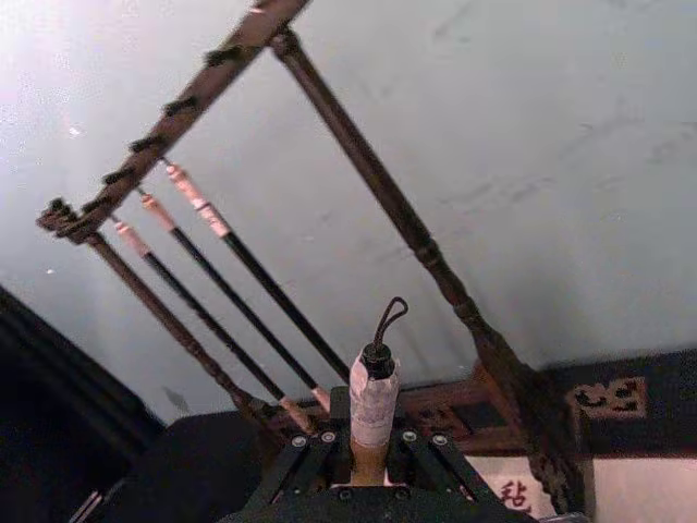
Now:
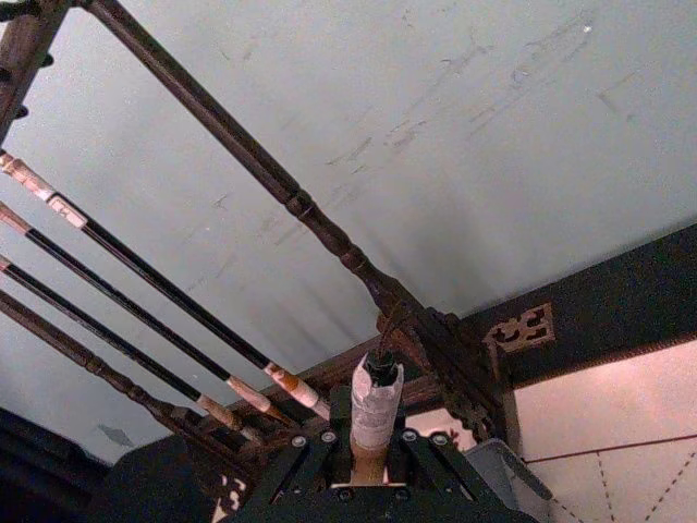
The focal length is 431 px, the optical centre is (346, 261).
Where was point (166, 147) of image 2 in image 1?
[289, 159]
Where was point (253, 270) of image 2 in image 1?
[343, 283]
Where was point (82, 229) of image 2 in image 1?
[222, 237]
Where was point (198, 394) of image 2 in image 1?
[282, 395]
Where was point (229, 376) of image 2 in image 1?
[315, 385]
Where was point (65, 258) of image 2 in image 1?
[199, 256]
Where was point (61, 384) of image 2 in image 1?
[141, 344]
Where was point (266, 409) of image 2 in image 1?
hidden
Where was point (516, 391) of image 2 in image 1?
[596, 461]
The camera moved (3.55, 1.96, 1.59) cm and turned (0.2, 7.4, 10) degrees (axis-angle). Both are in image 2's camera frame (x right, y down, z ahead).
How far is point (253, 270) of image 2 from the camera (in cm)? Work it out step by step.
Same point in image 1: (343, 283)
Lens distortion: small
With the camera's turn undone = (343, 283) rotated by (-0.2, -7.4, -10) degrees = (291, 290)
Shift in x = 291 − 253 = 38 px
Pixels from centre = 291 − 346 = -55 px
Depth = (focal length × move right − pixels from centre × move ahead) ÷ shift = (431 × 3.55 − (-55) × 1.59) ÷ 38 = (1530.05 − (-87.45)) ÷ 38 = 1617.5 ÷ 38 = 42.6 cm
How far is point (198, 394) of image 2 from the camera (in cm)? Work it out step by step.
Same point in image 1: (282, 395)
Lens distortion: small
With the camera's turn undone = (282, 395) rotated by (-0.2, -7.4, -10) degrees = (249, 414)
Shift in x = 249 − 198 = 51 px
Pixels from centre = 249 − 346 = -97 px
Depth = (focal length × move right − pixels from centre × move ahead) ÷ shift = (431 × 3.55 − (-97) × 1.59) ÷ 51 = (1530.05 − (-154.23)) ÷ 51 = 1684.28 ÷ 51 = 33.0 cm
